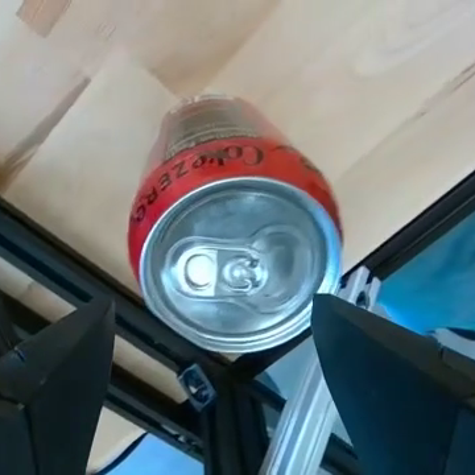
TCP lateral offset to the wooden board @ (33, 85): 8.1 cm to the left.
camera range to the wooden board @ (33, 85): 20.7 cm.
up-down alignment to the wooden board @ (33, 85), tool frame: 5.6 cm up.
